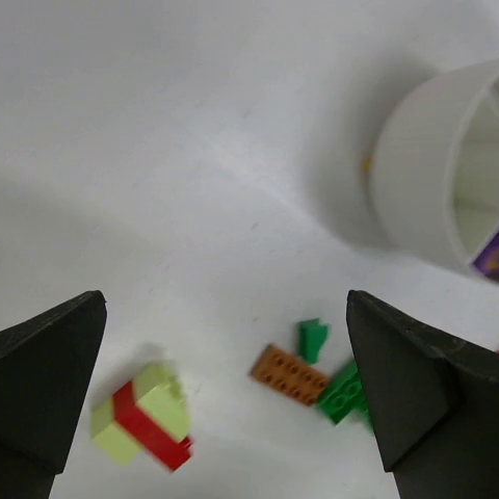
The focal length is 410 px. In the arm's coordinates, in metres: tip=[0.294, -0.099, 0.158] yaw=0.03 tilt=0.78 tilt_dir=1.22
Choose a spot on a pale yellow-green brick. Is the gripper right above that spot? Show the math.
Pale yellow-green brick: at (158, 390)
Where the gripper would land: (160, 244)
Error right in the picture ~ -0.010 m
Error up in the picture ~ -0.095 m
Picture right, in the arm's axes = (cos(yaw), sin(yaw)) = (cos(0.03), sin(0.03)) = (1.000, 0.030)
Picture up, in the arm's axes = (-sin(yaw), cos(yaw)) = (-0.030, 1.000)
Move = error right * picture right + error up * picture up = -0.010 * (1.000, 0.030) + (-0.095) * (-0.030, 1.000) = (-0.007, -0.095) m
Goal = tip + move = (0.294, -0.099) + (-0.007, -0.095) = (0.287, -0.194) m
Distance to move = sqrt((-0.007)**2 + (-0.095)**2) = 0.095 m
Lined up (within 0.02 m)? 0.095 >= 0.02, so no
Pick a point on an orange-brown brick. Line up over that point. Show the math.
Orange-brown brick: at (279, 369)
Where the gripper would land: (160, 244)
Error right in the picture ~ 0.089 m
Error up in the picture ~ -0.106 m
Picture right, in the arm's axes = (cos(yaw), sin(yaw)) = (cos(0.03), sin(0.03)) = (1.000, 0.030)
Picture up, in the arm's axes = (-sin(yaw), cos(yaw)) = (-0.030, 1.000)
Move = error right * picture right + error up * picture up = 0.089 * (1.000, 0.030) + (-0.106) * (-0.030, 1.000) = (0.092, -0.103) m
Goal = tip + move = (0.294, -0.099) + (0.092, -0.103) = (0.386, -0.202) m
Distance to move = sqrt(0.092**2 + (-0.103)**2) = 0.138 m
Already lined up (within 0.02 m)? 0.138 >= 0.02, so no
